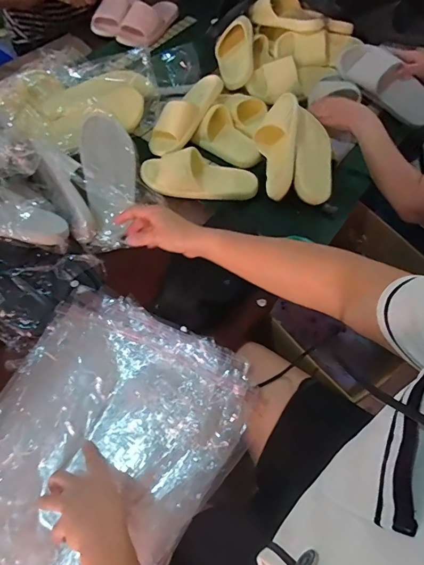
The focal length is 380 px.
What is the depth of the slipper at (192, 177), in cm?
79.5
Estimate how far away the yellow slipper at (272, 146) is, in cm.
79.1
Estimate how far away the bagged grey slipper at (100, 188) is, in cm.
76.7
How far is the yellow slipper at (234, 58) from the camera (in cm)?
100.7
